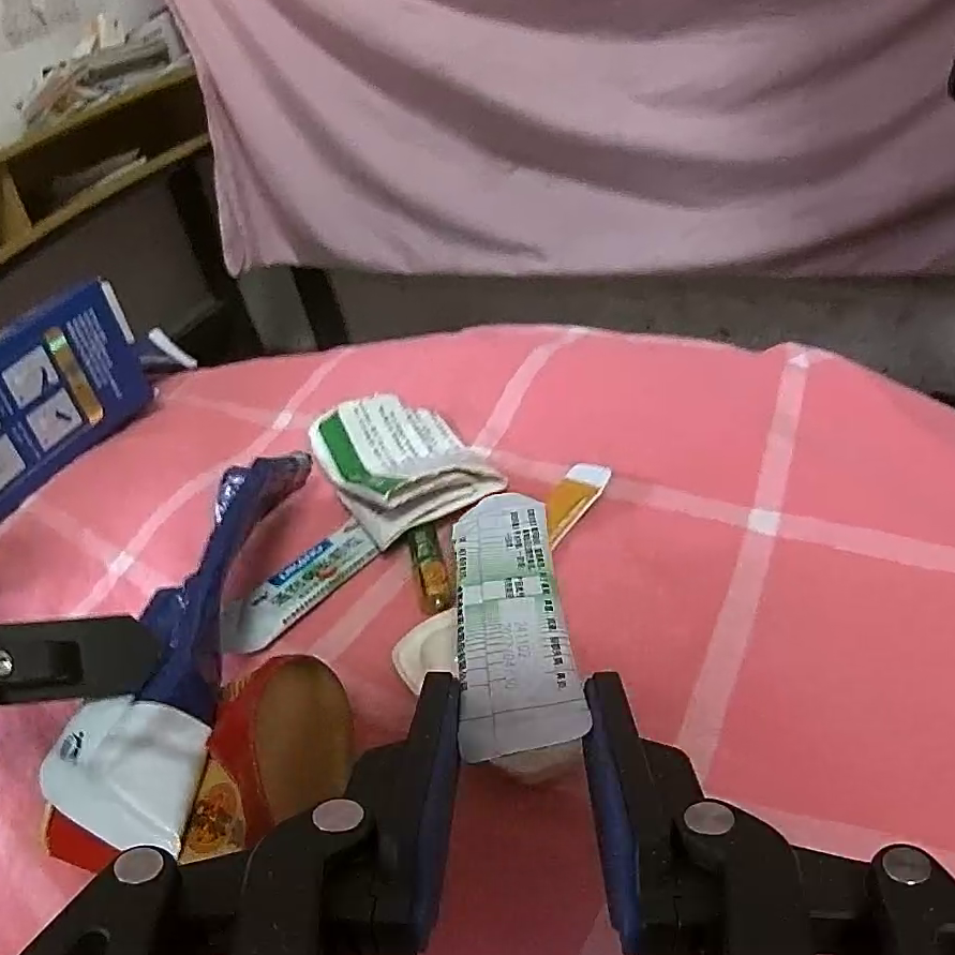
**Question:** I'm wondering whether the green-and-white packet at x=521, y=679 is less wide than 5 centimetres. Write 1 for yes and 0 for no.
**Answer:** 1

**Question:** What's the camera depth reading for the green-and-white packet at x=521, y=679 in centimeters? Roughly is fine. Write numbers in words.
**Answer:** Eleven centimetres.

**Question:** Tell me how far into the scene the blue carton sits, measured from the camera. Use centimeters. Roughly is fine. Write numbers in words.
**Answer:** Twenty-six centimetres.

